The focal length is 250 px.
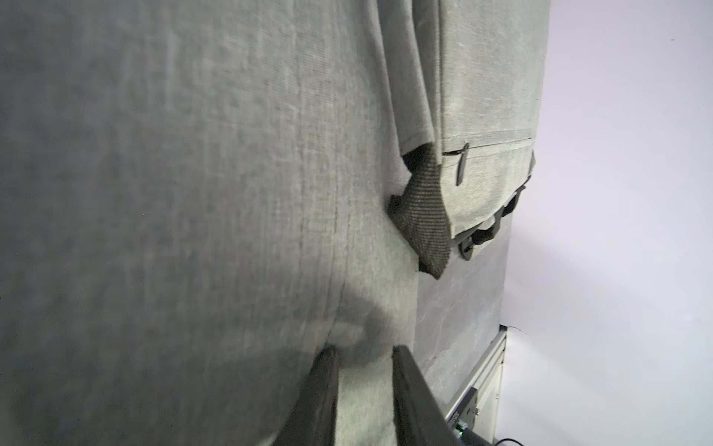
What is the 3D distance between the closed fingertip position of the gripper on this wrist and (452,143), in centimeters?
11.1

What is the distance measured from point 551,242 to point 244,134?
2.065ft

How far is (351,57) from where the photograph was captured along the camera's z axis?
0.08 m

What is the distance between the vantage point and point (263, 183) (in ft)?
0.23

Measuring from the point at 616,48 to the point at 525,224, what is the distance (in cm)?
32.6

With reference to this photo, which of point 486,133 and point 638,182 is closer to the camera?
point 486,133

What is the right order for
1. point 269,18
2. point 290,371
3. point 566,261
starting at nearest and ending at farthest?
point 269,18
point 290,371
point 566,261

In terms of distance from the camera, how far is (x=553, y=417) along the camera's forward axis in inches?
21.67

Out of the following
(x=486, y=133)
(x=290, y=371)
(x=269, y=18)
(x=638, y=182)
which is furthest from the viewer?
(x=638, y=182)

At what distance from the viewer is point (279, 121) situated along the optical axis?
7.0 cm

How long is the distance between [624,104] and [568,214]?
0.645 ft

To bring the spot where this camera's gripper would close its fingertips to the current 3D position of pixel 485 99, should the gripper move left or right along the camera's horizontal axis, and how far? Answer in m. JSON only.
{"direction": "right", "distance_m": 0.082}

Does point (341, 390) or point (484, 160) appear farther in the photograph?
point (484, 160)

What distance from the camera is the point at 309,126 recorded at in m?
0.07

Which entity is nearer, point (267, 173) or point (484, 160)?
point (267, 173)

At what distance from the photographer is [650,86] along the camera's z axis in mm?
422

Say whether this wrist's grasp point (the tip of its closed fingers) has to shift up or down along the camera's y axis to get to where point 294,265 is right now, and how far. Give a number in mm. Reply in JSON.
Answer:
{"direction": "up", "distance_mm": 36}

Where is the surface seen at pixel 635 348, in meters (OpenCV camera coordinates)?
(0.510, 0.220, 0.455)

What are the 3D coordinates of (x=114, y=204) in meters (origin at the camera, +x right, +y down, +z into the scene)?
(-0.052, -0.003, 0.053)

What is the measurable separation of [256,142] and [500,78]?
7.16 inches

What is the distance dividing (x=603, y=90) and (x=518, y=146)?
1.282ft

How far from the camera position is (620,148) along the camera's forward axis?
448mm

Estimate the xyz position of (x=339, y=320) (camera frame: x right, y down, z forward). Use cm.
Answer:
(-0.7, 4.0, 10.5)

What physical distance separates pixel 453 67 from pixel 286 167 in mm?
101

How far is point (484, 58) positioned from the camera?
15.0cm

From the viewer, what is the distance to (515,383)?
1.942 feet

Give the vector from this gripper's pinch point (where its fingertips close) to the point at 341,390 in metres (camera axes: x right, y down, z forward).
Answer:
(-0.007, 0.020, 0.015)
